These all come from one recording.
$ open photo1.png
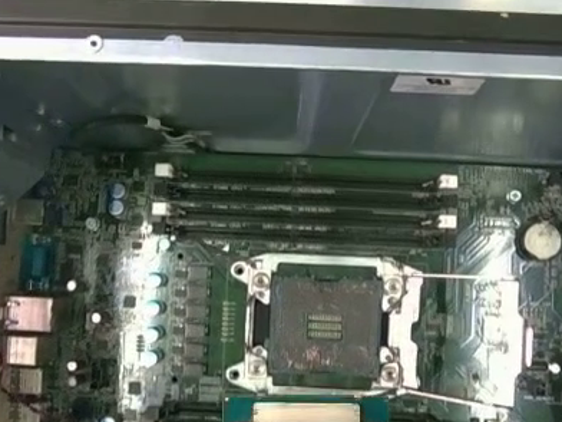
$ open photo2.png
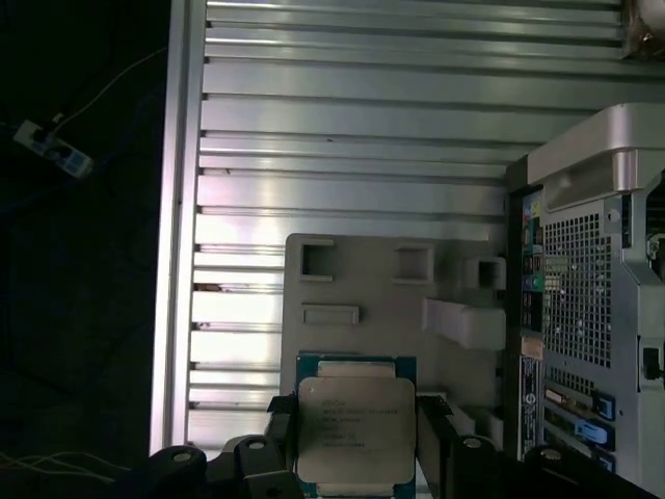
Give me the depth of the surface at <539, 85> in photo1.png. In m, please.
0.174 m
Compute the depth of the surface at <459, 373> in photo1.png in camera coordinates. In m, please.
0.300 m
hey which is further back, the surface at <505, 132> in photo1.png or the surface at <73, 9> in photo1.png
The surface at <505, 132> in photo1.png
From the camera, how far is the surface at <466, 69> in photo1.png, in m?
0.166 m
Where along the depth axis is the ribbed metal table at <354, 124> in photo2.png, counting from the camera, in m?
0.432 m
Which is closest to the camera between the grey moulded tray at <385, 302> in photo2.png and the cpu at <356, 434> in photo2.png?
The cpu
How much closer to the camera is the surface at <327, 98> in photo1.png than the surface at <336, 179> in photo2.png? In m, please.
0.209 m
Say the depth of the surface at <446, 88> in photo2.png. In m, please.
0.436 m
